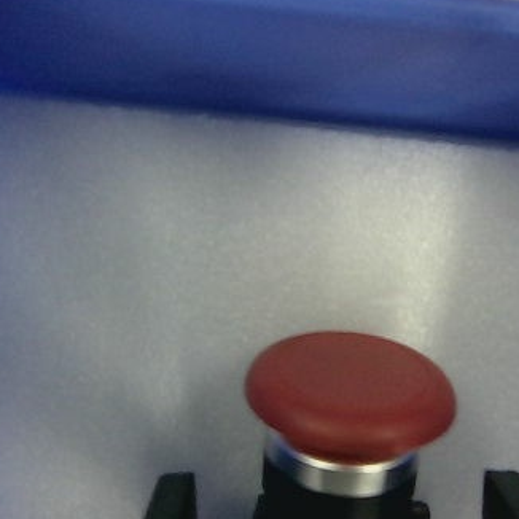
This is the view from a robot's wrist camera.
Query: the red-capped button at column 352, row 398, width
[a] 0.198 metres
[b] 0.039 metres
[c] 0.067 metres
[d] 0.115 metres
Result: [b] 0.039 metres
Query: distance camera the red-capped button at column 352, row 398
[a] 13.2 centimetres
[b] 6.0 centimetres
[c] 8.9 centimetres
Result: [a] 13.2 centimetres
